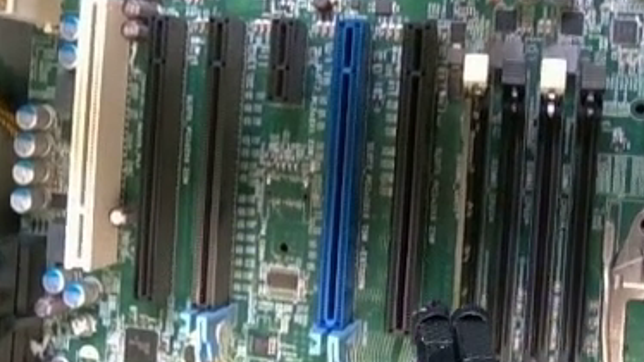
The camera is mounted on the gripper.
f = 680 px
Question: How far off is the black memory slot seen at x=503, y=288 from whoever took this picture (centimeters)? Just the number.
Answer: 19.4

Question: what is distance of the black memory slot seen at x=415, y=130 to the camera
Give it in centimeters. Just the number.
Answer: 19.6

